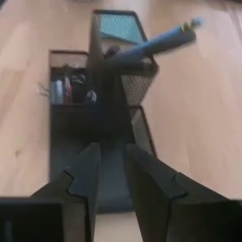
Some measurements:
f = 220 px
- estimated depth of the light blue pen located at [152, 46]: 18.5 centimetres
- L/R offset from the jaws to the light blue pen located at [152, 46]: Right by 4.0 centimetres
- Wrist camera up/down from the gripper's centerline toward the light blue pen located at [152, 46]: Up
